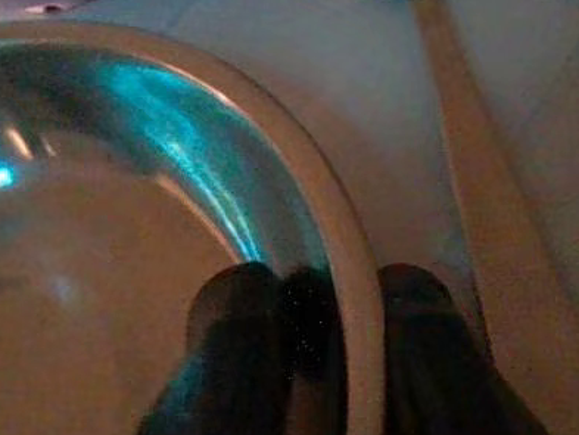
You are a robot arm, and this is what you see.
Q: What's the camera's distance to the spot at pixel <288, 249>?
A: 4.0 in.
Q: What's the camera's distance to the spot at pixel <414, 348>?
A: 2.8 in.
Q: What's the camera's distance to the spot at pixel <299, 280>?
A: 3.9 in.
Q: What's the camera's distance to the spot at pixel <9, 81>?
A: 5.0 in.
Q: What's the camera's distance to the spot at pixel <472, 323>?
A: 3.7 in.
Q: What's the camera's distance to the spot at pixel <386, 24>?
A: 5.4 in.
